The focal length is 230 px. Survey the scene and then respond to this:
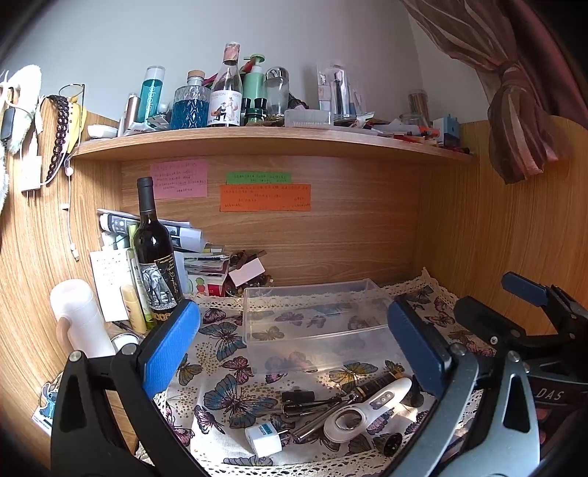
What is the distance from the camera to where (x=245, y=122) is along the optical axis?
307 mm

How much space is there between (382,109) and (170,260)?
60.5 cm

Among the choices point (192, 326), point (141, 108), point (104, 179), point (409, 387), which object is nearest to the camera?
point (192, 326)

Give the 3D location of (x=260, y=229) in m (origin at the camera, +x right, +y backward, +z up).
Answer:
(-0.078, -0.514, 0.018)

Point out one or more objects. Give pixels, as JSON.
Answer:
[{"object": "clear bin", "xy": [316, 323]}]

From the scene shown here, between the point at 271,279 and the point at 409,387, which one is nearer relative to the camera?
the point at 409,387

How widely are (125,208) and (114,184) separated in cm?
7.5

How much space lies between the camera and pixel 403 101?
0.502 metres

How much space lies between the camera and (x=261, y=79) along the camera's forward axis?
14.13 inches

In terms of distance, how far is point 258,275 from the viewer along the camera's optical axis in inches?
18.23

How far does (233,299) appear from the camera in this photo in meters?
0.422

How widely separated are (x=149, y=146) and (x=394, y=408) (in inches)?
19.67

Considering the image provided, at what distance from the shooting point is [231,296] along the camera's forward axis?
439mm

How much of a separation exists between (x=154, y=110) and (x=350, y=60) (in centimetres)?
49.7

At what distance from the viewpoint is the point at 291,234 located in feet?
1.740

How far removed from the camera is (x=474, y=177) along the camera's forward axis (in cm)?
34.5

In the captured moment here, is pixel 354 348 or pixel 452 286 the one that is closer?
pixel 354 348

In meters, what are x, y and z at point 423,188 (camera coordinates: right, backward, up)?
(0.348, -0.527, 0.134)
